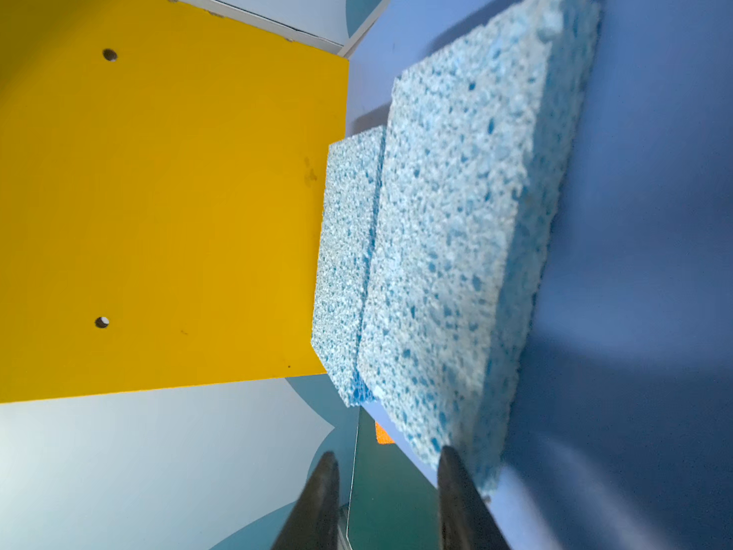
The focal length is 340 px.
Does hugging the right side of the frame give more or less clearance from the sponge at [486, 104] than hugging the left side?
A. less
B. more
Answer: A
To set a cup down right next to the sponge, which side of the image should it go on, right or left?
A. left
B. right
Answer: B
